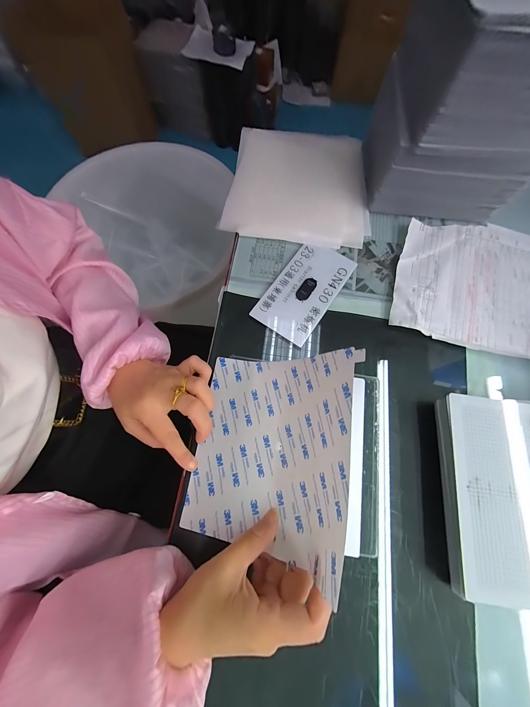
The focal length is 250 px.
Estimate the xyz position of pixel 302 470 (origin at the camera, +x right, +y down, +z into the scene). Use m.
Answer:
(0.035, 0.107, 0.232)

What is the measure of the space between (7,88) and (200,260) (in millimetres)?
1516

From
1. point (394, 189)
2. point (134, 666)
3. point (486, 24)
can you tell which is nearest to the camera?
point (134, 666)

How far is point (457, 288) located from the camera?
34.7 cm

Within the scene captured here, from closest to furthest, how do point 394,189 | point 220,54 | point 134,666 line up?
point 134,666 → point 394,189 → point 220,54

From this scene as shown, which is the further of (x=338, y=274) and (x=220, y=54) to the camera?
(x=220, y=54)

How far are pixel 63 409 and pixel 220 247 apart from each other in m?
0.663

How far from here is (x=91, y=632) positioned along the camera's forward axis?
194 mm

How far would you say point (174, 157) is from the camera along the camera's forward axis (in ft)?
2.326

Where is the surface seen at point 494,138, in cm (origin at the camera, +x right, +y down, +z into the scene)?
(25.3, -23.7, 27.9)

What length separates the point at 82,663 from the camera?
17.9 centimetres

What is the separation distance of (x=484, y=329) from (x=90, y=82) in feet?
5.296

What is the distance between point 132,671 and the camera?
0.173 meters

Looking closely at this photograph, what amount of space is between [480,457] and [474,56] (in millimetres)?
376

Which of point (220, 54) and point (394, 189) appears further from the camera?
point (220, 54)

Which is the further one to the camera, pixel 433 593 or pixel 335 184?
pixel 335 184

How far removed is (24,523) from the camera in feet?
0.707

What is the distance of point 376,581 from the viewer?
9.51 inches

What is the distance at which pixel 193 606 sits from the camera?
0.185m

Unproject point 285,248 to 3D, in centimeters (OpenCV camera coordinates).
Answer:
(3.0, -15.2, 36.4)

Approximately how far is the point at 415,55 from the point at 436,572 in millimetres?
559

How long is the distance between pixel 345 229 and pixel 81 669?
50.6 centimetres

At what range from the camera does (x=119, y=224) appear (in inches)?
29.54
